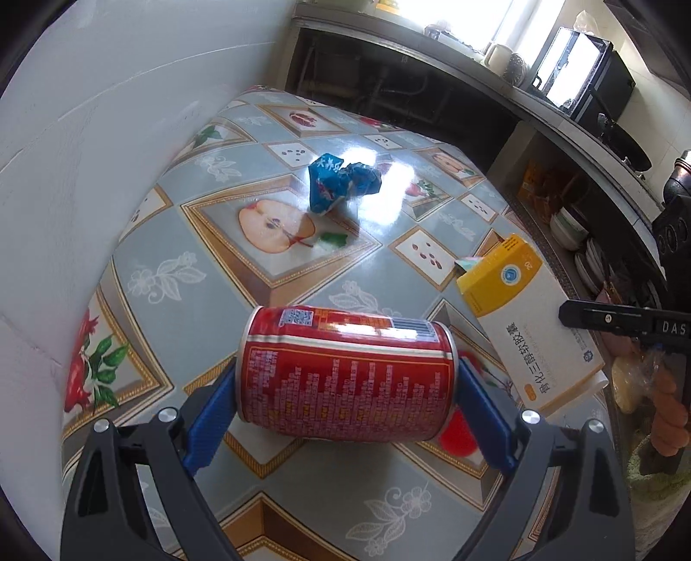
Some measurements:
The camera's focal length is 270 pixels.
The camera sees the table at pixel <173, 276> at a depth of 6.2 in.
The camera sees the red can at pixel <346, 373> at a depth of 3.8 in.
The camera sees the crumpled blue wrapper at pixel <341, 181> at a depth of 8.6 in.
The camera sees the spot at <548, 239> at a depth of 29.0 in.
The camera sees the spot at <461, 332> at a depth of 8.4 in.
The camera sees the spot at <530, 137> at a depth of 28.9 in.
